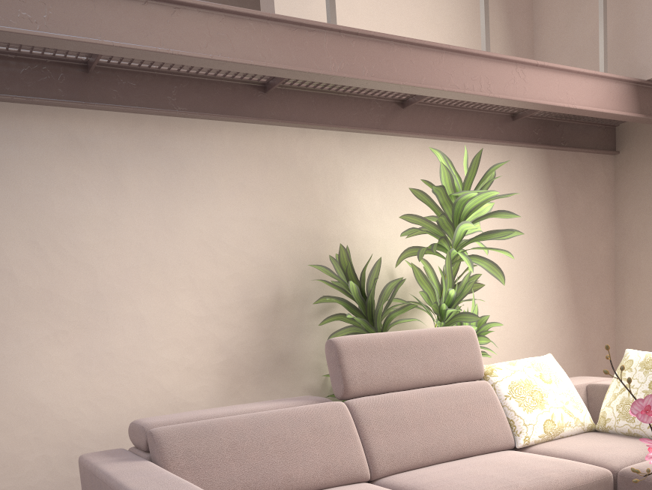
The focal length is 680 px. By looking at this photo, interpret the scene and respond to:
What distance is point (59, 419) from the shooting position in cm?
304

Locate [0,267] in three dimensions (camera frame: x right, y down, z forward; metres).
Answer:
(-1.41, 0.10, 3.03)

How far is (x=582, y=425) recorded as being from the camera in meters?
3.10

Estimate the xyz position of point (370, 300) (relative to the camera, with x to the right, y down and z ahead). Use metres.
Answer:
(0.23, 0.28, 3.48)

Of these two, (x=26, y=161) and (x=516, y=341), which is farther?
(x=516, y=341)

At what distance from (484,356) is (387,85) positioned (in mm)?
1432

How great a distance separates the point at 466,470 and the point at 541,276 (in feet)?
7.96

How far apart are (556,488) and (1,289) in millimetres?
2443

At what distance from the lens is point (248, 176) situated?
3683mm

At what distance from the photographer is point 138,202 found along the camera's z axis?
338cm

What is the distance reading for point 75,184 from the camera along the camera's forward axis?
3245 mm

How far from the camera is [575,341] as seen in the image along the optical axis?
4803 millimetres

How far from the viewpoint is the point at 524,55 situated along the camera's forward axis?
4916mm

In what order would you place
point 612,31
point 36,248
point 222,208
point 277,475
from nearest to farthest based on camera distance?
1. point 277,475
2. point 36,248
3. point 222,208
4. point 612,31

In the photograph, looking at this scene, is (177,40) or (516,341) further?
(516,341)

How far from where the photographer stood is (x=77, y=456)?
10.0ft

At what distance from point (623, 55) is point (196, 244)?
2754 mm

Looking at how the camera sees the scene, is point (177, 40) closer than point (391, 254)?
Yes

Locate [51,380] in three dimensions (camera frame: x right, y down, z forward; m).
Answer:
(-1.25, 0.60, 3.05)

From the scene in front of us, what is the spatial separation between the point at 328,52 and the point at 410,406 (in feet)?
5.02

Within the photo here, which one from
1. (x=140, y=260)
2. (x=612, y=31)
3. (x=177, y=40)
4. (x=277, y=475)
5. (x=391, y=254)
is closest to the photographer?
(x=277, y=475)

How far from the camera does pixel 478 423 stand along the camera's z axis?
2.87 meters

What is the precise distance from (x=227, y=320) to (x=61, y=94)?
1.23 meters
